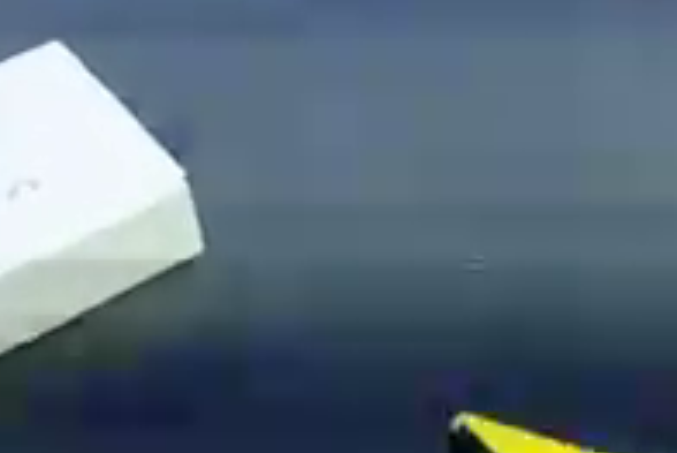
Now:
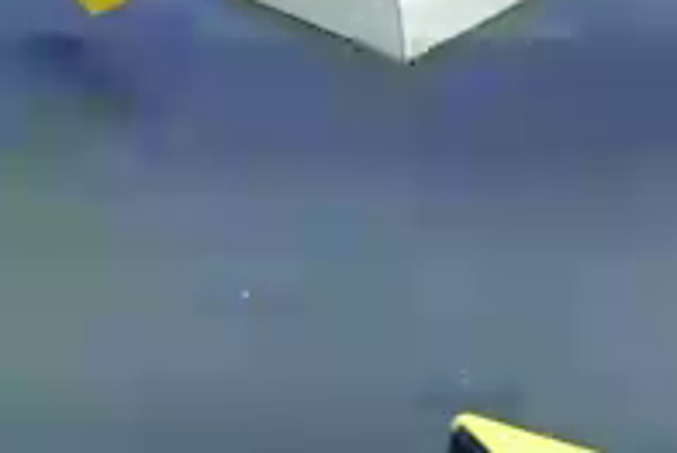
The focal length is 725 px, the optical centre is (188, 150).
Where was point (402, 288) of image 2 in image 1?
[394, 285]
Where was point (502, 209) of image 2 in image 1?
[488, 202]
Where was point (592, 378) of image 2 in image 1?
[586, 367]
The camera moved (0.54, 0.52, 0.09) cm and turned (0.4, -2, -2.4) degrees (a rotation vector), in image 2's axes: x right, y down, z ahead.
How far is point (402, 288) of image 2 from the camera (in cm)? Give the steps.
Match in image 1: (394, 285)
Lens distortion: too large to triangulate
Depth ~ 28.0 cm
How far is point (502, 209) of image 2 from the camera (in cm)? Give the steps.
Match in image 1: (488, 202)
Lens distortion: too large to triangulate
Depth ~ 30.3 cm
